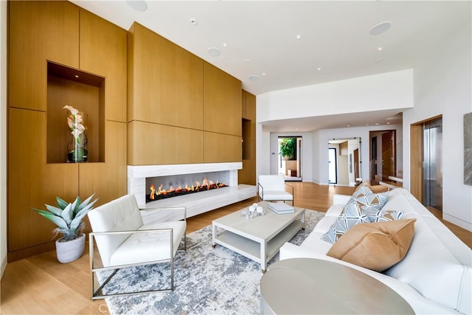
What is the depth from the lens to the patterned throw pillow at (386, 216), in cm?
150.1
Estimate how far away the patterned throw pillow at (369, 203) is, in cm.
194.3
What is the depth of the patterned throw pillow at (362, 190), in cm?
236.7
